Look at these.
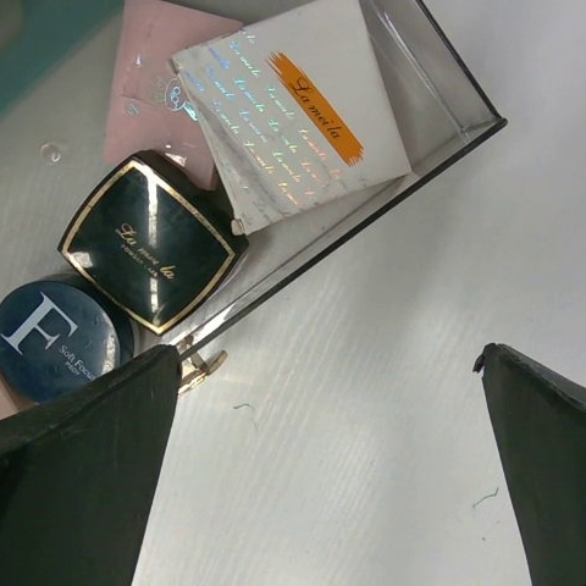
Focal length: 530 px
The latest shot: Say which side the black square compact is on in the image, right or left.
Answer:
Left.
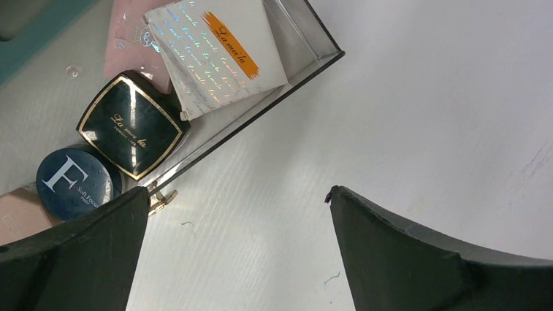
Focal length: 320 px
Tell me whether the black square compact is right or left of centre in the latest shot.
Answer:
Left.
